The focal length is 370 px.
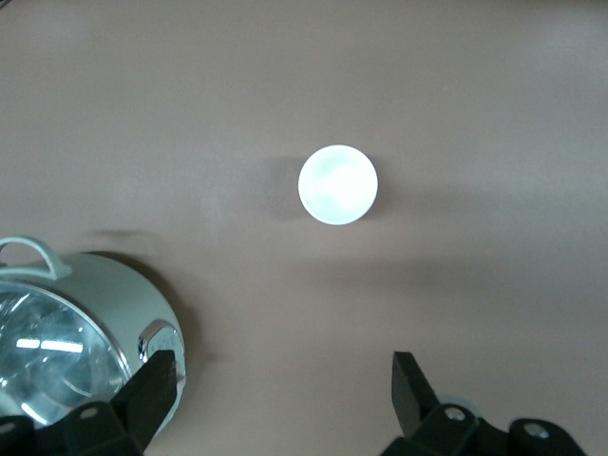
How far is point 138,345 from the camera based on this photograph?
356 millimetres

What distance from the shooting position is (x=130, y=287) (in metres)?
0.40

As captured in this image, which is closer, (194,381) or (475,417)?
(475,417)

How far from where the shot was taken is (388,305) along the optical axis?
452mm

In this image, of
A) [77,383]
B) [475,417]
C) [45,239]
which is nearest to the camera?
[475,417]

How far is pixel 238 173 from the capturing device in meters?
0.45

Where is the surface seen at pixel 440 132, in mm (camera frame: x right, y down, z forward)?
(156, -117, 430)

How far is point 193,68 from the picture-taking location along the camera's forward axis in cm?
43.6

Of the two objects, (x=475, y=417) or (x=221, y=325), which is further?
(x=221, y=325)

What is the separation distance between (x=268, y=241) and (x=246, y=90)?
0.18m

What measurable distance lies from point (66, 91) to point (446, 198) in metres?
0.48

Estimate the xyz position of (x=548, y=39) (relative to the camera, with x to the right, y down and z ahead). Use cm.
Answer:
(27.4, -21.9, 41.4)

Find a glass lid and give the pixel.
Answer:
(67, 333)

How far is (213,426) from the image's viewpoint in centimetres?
47.9

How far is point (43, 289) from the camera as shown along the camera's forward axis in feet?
1.07

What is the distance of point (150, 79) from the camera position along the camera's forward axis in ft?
1.44

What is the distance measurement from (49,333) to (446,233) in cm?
47.4

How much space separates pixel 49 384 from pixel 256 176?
0.33m
